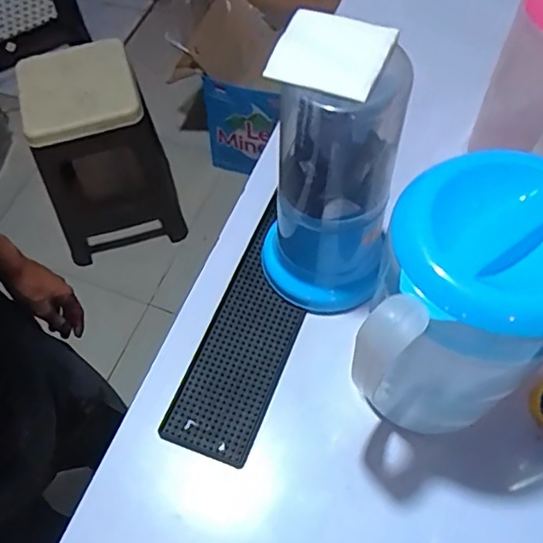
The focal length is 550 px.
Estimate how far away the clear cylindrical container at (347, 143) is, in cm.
54.2
